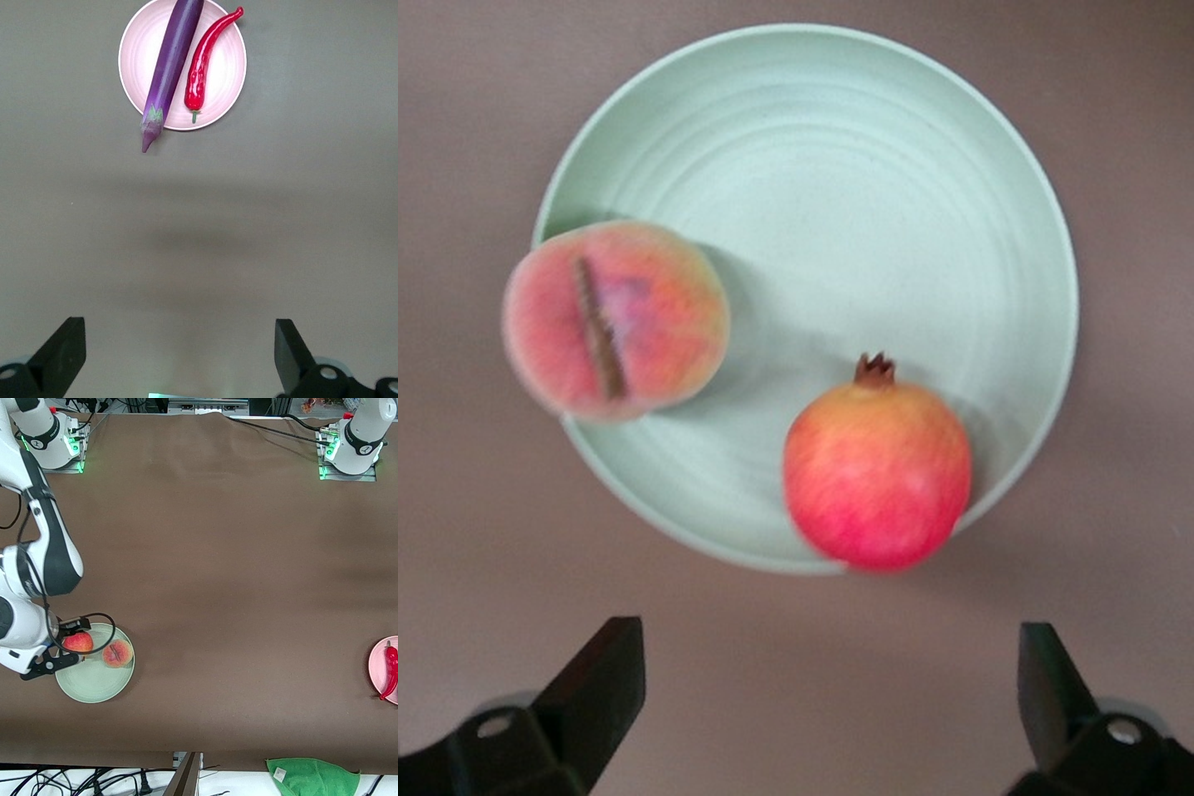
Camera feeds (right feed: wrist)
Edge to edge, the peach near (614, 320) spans 0.078 meters.
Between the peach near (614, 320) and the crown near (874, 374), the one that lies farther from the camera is the crown.
